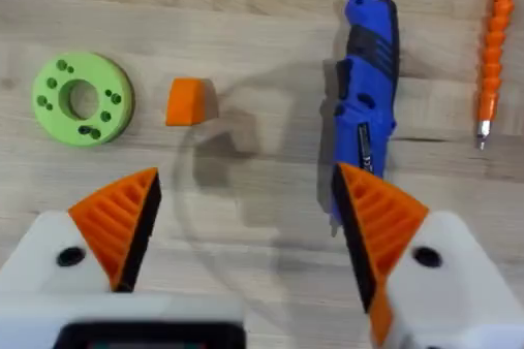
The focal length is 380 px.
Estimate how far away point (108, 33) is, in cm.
36.0
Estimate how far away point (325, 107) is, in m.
0.365
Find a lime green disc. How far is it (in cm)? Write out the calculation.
Position in the image: (75, 66)
Edges: (33, 99), (132, 99)
Apparent span = 132 - 33 = 99 px
Actual span: about 9.1 cm
Distance = focal length * actual span / apparent span = 380 * 9.1 / 99 = 34.9 cm
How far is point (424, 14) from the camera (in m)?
0.352
